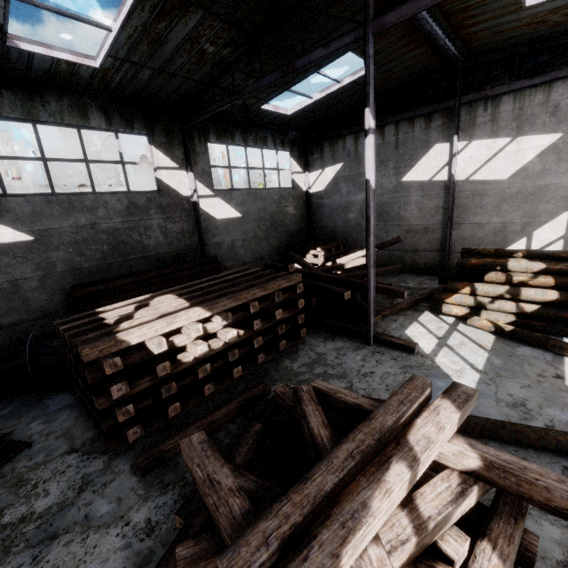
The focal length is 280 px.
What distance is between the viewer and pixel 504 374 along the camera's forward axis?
617 cm

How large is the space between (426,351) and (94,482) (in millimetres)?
7381

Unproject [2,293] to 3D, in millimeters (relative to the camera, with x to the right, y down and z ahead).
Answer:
(-8046, 266, 8109)

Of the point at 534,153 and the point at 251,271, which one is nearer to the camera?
the point at 251,271

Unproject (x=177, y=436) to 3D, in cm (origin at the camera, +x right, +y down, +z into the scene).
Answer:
(-183, 263, 490)

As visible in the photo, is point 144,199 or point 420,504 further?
point 144,199

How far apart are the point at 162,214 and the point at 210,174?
2.92 meters

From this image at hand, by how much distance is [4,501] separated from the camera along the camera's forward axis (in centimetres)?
427

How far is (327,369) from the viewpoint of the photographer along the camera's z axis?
22.7ft

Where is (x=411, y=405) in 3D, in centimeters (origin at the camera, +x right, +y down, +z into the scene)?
(131, 125, 292)

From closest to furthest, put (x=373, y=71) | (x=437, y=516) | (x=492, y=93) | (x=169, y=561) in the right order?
(x=437, y=516), (x=169, y=561), (x=373, y=71), (x=492, y=93)

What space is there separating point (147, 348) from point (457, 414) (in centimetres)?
484

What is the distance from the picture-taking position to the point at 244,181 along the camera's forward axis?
1832 inches

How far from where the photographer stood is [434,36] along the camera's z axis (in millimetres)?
8695

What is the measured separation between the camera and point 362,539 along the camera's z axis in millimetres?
1840

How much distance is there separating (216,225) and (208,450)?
11420 millimetres

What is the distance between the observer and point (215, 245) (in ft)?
43.1

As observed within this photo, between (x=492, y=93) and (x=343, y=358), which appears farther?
(x=492, y=93)

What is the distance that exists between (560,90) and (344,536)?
14401 mm

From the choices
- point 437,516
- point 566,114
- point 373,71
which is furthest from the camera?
point 566,114

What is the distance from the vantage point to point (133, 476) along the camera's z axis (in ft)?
14.8

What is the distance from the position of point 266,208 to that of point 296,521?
1452cm

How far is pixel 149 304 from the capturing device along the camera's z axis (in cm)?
658
